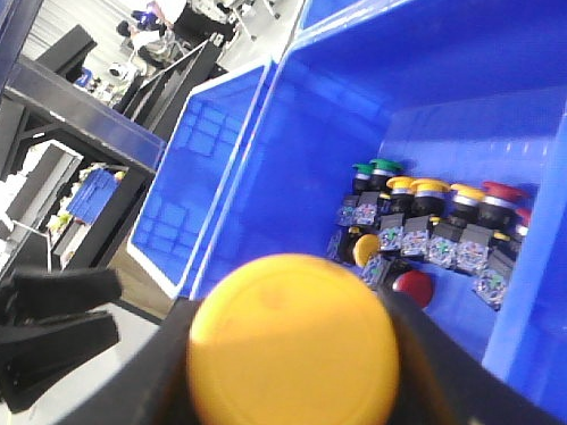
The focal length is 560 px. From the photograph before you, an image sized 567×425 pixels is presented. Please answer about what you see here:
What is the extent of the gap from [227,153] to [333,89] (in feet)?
1.461

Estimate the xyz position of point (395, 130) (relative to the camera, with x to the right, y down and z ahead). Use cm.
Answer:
(13.6, -10.0, 67.2)

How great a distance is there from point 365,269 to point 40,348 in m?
0.333

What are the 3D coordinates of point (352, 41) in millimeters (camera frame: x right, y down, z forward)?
(67, -165, 532)

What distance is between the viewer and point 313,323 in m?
0.101

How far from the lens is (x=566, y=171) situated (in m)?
0.249

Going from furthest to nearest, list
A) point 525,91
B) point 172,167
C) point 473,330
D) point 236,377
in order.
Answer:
point 172,167 → point 525,91 → point 473,330 → point 236,377

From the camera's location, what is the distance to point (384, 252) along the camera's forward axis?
1.863 feet

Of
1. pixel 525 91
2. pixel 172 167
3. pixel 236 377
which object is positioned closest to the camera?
pixel 236 377

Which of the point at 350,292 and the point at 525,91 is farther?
the point at 525,91

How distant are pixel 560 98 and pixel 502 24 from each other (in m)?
0.102

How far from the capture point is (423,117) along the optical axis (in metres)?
0.632

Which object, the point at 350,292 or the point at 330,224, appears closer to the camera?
the point at 350,292

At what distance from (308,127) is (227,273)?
0.625 ft

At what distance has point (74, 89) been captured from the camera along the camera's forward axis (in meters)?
0.993

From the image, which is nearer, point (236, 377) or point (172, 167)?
point (236, 377)

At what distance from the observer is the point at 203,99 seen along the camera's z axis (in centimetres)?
103.3

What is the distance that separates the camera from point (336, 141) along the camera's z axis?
66.3 centimetres

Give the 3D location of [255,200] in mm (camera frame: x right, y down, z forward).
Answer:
(-32, -14, 630)

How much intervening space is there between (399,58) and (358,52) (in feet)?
0.143

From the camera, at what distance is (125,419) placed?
0.242 feet

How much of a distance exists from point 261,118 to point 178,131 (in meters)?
0.442

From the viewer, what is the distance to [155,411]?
0.255 feet
